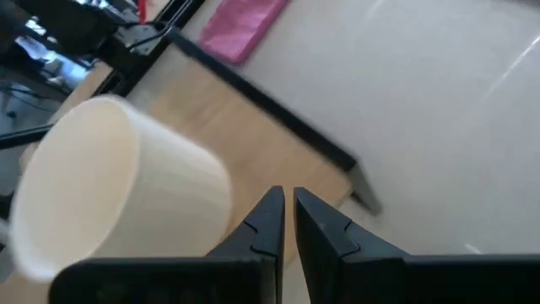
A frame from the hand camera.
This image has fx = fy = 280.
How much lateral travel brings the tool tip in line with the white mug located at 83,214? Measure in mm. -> Left by 102 mm.
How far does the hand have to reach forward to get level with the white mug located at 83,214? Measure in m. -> 0.018 m.
